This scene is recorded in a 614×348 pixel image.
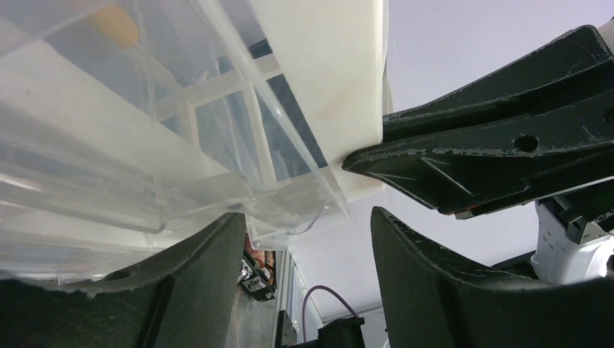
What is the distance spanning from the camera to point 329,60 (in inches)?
3.48

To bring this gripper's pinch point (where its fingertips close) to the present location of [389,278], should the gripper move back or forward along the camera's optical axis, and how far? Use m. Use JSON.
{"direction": "back", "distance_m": 0.036}

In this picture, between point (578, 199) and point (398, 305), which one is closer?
point (398, 305)

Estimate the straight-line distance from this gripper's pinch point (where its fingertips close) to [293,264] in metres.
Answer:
0.672

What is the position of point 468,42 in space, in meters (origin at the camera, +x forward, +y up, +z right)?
(0.610, 0.260, 0.308)

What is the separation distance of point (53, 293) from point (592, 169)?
0.207 m

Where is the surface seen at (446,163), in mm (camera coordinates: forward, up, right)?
(162, 6, 70)

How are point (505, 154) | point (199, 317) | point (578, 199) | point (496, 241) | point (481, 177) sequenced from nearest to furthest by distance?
point (199, 317) → point (505, 154) → point (481, 177) → point (578, 199) → point (496, 241)

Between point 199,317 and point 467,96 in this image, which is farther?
point 467,96

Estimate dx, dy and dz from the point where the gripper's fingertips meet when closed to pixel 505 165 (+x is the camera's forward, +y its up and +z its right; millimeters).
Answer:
(11, 23, 102)

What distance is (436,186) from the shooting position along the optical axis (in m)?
0.184

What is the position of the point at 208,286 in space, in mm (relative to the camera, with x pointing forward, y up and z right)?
(95, -34, -32)

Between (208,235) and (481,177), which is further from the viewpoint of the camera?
(481,177)

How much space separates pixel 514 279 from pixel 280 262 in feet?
2.150

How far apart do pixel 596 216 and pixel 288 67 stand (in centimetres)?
27.4

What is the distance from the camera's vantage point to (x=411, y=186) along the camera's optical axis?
0.176 m

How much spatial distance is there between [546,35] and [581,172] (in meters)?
0.621

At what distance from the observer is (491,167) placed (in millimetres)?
165

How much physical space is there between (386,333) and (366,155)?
407 millimetres

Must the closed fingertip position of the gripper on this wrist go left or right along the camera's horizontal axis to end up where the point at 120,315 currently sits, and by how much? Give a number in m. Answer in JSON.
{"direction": "left", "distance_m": 0.030}

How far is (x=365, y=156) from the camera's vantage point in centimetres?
14.4

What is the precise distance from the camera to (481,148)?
0.458ft

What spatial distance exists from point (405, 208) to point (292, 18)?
71.4cm

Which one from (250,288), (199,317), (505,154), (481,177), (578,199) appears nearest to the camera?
(199,317)

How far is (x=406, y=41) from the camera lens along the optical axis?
60.8 centimetres

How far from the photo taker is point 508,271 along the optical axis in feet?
1.436

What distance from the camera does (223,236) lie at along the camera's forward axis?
0.364ft
